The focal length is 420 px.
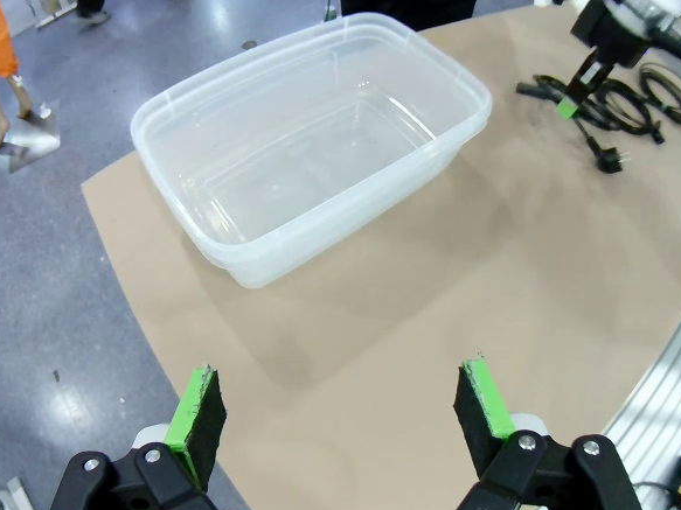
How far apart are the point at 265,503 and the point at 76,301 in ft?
4.299

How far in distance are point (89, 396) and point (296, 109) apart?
1196 millimetres

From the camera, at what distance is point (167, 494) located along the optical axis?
0.259 ft

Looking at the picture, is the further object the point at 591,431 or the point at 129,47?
the point at 129,47

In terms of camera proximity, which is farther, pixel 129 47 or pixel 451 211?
pixel 129 47

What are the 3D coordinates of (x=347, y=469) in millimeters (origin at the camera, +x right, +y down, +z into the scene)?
(6, 191, 344)

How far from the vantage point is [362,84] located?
20.48 inches

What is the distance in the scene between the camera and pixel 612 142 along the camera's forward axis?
566 millimetres

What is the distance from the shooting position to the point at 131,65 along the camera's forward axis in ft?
6.159

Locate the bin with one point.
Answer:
(202, 231)

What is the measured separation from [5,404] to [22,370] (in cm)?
15.1

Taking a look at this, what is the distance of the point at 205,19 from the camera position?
2.081m

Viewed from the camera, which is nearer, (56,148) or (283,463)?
(283,463)

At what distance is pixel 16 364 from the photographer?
1169 millimetres

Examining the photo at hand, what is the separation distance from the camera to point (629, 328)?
42.5 cm

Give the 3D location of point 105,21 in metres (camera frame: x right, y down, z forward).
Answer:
(-1.472, -1.486, 2.097)

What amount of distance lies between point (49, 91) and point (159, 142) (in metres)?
2.138

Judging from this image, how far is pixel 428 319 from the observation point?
415 mm
